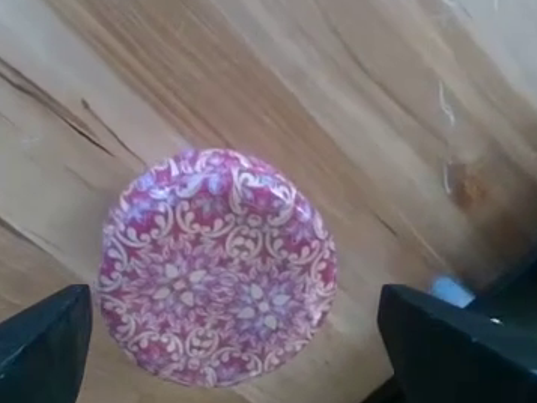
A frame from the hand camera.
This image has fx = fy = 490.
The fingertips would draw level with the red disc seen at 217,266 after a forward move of 18 millimetres.
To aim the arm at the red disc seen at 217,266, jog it 6 millimetres to the left and 0 millimetres up.
